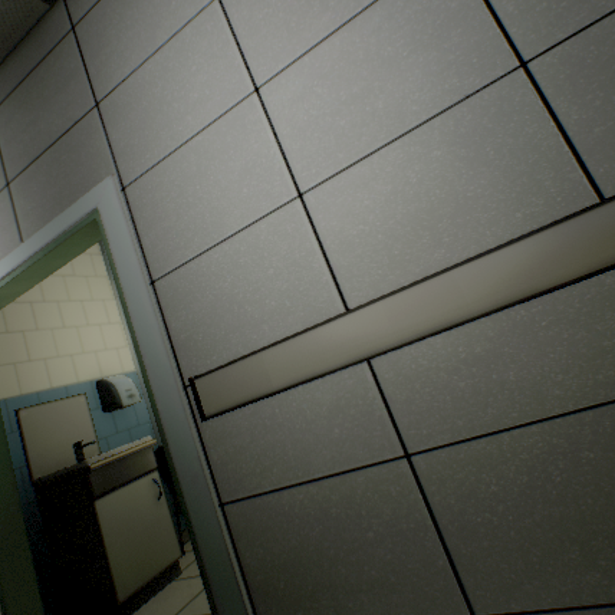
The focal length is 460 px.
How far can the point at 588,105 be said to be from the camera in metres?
1.32

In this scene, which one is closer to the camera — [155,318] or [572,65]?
[572,65]

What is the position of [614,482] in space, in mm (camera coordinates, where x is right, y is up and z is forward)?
(821, -463, 1361)

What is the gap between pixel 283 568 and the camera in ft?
5.94

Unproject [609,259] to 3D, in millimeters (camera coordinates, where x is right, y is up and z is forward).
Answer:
(802, 136, 1290)

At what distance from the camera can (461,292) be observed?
1450 mm

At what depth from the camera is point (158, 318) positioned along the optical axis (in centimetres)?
200

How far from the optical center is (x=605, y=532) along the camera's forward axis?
1376 millimetres

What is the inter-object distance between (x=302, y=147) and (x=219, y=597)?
1.79 meters

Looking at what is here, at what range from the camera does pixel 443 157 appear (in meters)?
1.49

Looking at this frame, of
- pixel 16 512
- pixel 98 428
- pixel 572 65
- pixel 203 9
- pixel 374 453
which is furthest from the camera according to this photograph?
pixel 98 428

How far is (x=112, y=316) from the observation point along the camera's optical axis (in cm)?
441

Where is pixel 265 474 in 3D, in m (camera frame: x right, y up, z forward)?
(-0.17, -0.64, 1.83)

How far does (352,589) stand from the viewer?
5.57 feet

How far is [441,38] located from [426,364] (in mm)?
1067

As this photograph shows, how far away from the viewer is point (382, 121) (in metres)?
1.56

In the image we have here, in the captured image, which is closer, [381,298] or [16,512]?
[381,298]

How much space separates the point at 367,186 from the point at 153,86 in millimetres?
1165

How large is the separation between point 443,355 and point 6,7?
2.72m

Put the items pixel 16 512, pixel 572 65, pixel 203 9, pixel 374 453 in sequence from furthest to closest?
pixel 16 512, pixel 203 9, pixel 374 453, pixel 572 65

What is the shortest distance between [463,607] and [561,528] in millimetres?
401

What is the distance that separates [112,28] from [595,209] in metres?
2.22

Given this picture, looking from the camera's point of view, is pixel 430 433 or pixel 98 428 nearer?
pixel 430 433
